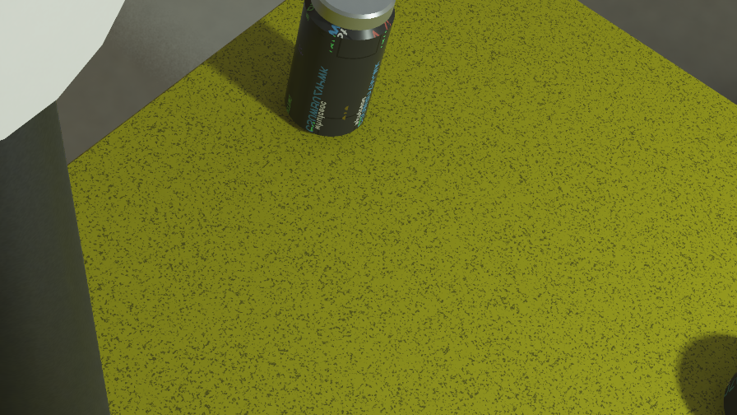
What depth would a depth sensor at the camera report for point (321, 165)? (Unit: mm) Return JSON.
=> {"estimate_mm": 865}
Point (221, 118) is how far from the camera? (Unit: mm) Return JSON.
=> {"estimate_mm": 872}
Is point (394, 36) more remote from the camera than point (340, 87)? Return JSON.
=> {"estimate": true}
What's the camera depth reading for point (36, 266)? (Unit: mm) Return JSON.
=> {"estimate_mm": 300}
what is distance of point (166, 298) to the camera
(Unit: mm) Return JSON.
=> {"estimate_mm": 775}
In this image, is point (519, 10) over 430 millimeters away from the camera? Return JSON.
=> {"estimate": true}
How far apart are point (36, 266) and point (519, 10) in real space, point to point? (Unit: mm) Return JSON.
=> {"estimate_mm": 760}
